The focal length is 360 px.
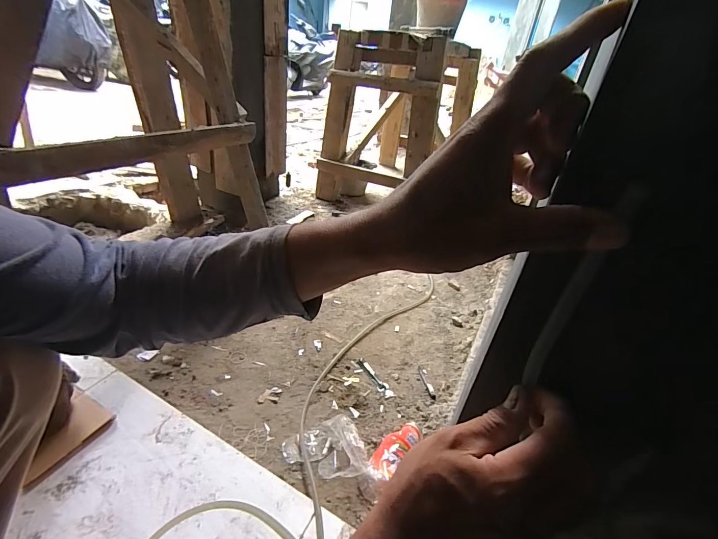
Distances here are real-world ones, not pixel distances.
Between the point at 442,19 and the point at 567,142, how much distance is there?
7.255 ft

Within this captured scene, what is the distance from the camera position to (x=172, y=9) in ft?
4.526

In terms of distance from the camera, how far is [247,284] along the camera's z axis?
0.904 ft

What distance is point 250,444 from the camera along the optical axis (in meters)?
0.709

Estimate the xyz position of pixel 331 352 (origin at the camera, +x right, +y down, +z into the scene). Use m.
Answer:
(-0.074, 0.226, 0.989)

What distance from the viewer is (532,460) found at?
0.209m

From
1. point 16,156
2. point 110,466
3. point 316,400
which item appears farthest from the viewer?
point 316,400

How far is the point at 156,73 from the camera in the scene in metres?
1.136

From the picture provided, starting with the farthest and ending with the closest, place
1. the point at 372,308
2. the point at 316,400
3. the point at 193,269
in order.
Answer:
the point at 372,308
the point at 316,400
the point at 193,269

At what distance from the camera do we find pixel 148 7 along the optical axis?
0.975 meters

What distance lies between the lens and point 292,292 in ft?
0.878

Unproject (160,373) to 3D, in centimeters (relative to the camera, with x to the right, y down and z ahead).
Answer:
(-45.2, 23.7, 82.9)

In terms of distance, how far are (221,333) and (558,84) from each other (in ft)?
0.952

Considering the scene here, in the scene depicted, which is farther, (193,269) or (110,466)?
(110,466)

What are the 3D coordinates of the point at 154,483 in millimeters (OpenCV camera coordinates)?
(-329, 344, 585)

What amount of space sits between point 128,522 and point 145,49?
118.5 cm

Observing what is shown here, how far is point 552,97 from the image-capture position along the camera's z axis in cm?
20.0

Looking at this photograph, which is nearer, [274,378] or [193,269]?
[193,269]

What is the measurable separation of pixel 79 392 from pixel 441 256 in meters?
0.812

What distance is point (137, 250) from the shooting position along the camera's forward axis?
1.007ft

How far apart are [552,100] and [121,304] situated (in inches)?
12.90

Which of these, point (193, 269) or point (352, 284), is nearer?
point (193, 269)

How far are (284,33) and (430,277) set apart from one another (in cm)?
121.8
